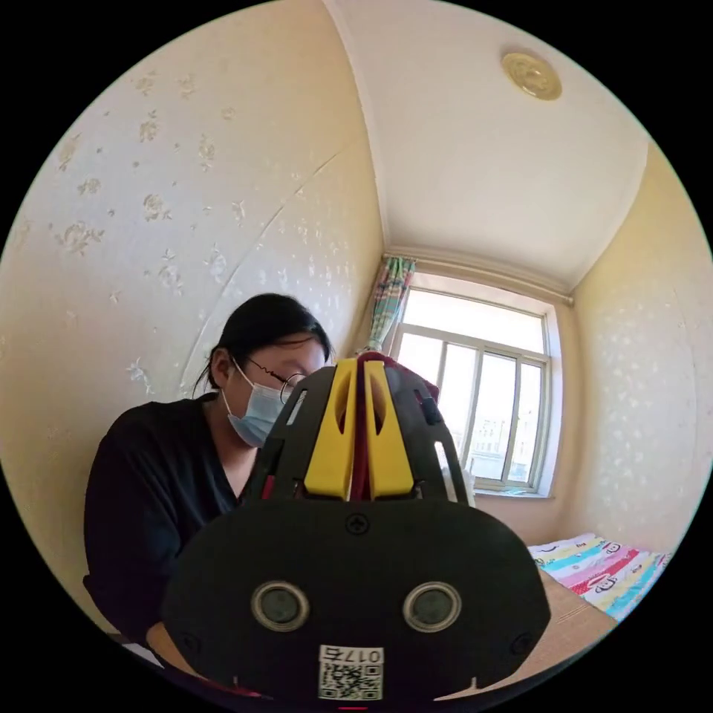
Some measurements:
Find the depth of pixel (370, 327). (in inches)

100.0 inches

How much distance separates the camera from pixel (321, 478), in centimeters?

6.2 centimeters

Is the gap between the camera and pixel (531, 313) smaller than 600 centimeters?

yes

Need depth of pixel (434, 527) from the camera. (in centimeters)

4.3 centimeters

